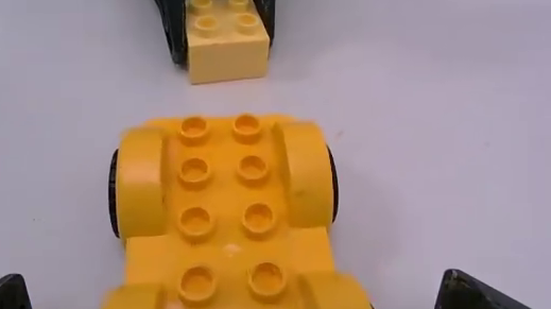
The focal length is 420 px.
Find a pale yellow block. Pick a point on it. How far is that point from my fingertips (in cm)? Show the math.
Where the fingertips would meet: pixel (234, 295), depth: about 9.5 cm
Pale yellow block: pixel (228, 41), depth: about 16.2 cm
Ahead = object depth - fingertip depth = 16.2 - 9.5 = 6.7 cm
Right of the fingertips: about -0.2 cm
Down from the fingertips: about -7.4 cm
Distance = sqrt(ahead^2 + right^2 + down^2) = sqrt(6.7^2 + (-0.2)^2 + (-7.4)^2) = 10.0 cm
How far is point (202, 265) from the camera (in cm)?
9.4
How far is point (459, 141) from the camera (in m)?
0.15
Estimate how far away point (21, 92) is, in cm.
17.0
